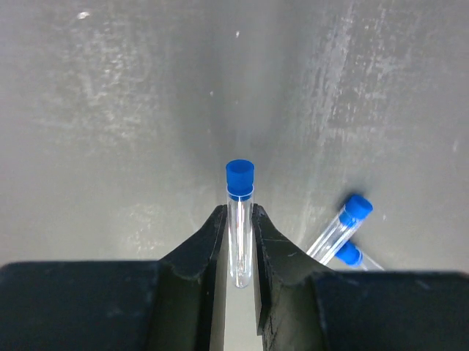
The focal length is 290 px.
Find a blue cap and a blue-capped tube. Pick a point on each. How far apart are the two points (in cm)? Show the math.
Blue cap: at (239, 170), depth ≈ 12.6 cm
Blue-capped tube: at (357, 208), depth ≈ 15.5 cm
Difference across the image ≈ 6.7 cm
Depth difference = 15.5 − 12.6 = 2.9 cm
Distance = √(difference across the image² + depth difference²) = √(6.7² + 2.9²) = 7.3 cm
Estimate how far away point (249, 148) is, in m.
0.15
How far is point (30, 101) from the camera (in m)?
0.14
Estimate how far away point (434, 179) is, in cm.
15.6
